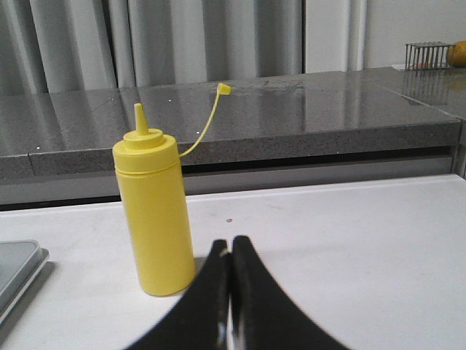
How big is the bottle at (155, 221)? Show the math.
True size ≈ 20.1 cm
Opposite edges: (138, 103), (167, 295)
Size in the image = √((167 − 138)² + (295 − 103)²) = 194 px
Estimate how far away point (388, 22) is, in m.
1.121
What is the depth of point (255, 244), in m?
0.471
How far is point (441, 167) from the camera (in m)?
0.608
